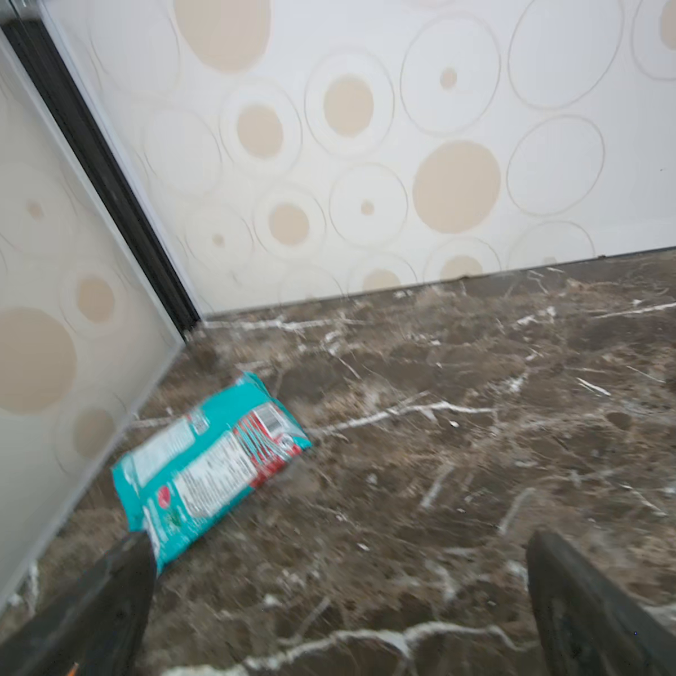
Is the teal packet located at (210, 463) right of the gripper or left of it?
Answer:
Left
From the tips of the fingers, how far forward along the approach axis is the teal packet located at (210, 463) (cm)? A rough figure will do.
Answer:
18 cm
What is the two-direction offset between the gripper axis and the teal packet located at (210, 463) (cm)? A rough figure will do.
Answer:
Left by 11 cm, down by 15 cm
